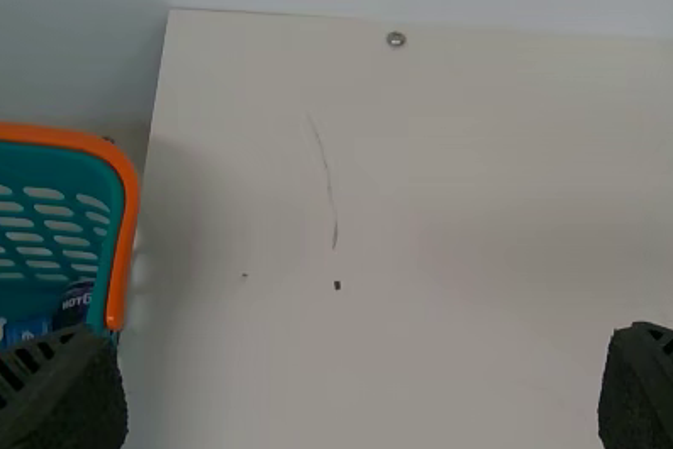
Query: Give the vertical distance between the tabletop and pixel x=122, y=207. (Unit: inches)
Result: 2.4
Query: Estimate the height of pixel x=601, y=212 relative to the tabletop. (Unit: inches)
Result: 0.0
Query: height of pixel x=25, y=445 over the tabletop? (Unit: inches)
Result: 11.6
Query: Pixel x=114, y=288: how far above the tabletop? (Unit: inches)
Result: 2.5
